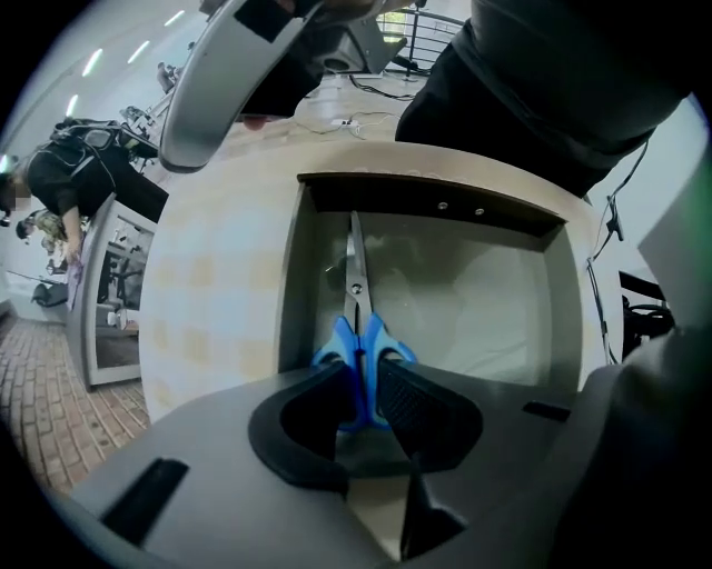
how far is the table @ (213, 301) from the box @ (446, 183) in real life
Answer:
8.2 inches
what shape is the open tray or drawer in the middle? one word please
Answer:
rectangular
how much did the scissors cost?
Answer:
can't tell from the photo
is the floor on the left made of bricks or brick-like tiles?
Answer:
yes, it looks like brick
